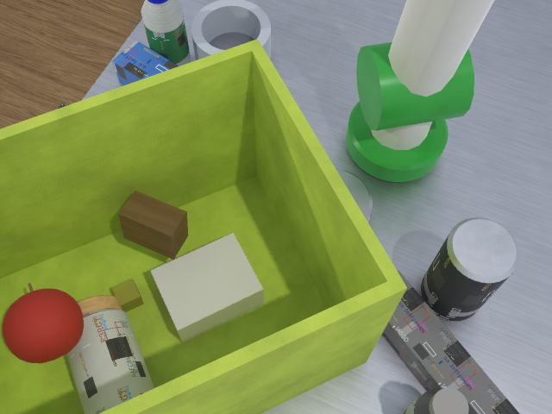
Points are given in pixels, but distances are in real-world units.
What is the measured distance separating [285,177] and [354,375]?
21.5 centimetres

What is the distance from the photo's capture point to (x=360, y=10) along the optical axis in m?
0.869

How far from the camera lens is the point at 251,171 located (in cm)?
72.4

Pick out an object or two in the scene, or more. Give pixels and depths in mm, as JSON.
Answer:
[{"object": "can", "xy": [469, 268], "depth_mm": 558}]

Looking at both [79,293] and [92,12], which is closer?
[79,293]

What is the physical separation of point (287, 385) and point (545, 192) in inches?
15.73

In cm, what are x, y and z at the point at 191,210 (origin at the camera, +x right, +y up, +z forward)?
(-9.7, -0.4, 71.8)

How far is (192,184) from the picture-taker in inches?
27.19

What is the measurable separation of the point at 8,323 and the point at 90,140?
0.566 feet

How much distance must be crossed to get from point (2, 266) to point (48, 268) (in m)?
0.047

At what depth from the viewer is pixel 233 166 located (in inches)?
27.43

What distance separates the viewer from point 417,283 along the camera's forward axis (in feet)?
2.233

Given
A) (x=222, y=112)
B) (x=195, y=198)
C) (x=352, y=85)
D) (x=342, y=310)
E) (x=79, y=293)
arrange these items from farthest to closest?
(x=352, y=85) > (x=195, y=198) > (x=79, y=293) > (x=222, y=112) > (x=342, y=310)

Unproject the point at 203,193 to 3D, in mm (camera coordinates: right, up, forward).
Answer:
(-84, 15, 718)

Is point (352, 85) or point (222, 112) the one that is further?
point (352, 85)

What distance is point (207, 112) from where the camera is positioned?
594 mm

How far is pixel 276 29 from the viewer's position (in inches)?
33.54

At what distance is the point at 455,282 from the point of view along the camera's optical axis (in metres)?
0.579
